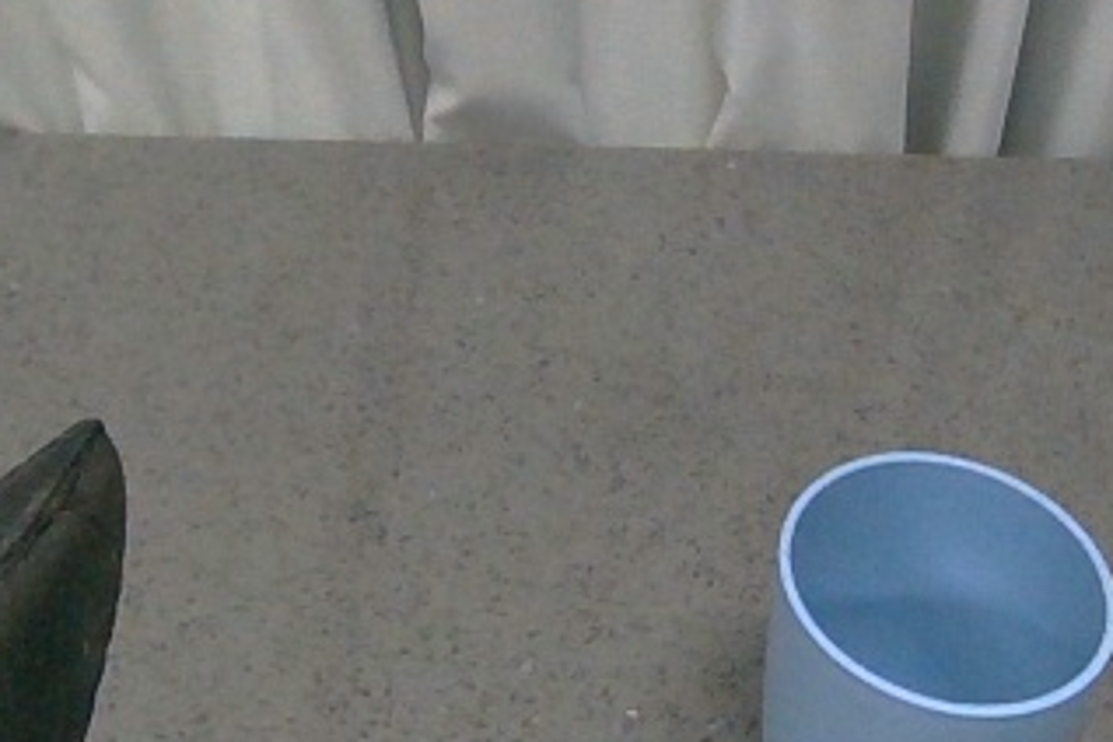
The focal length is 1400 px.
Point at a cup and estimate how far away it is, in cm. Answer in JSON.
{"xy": [946, 617], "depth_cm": 37.6}
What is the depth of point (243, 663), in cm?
41.7
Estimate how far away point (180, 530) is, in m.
0.46
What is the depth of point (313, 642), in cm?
42.5
